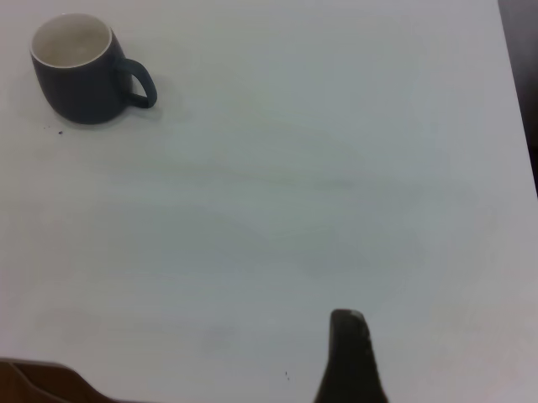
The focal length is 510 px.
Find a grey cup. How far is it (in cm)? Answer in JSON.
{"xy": [82, 70], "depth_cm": 50.7}
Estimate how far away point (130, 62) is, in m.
0.539
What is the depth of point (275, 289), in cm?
48.8
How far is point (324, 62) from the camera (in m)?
0.631
